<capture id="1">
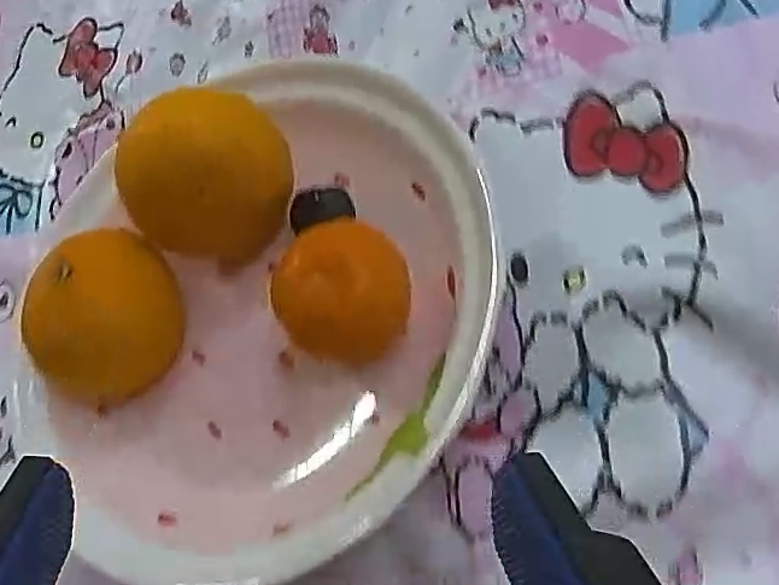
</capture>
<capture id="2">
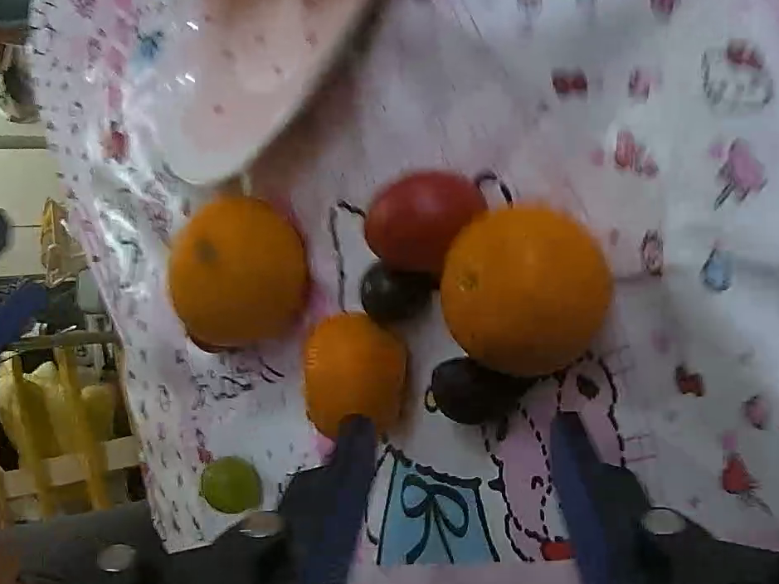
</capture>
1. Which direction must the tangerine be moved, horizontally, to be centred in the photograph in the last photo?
left
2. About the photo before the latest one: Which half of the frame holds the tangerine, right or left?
left
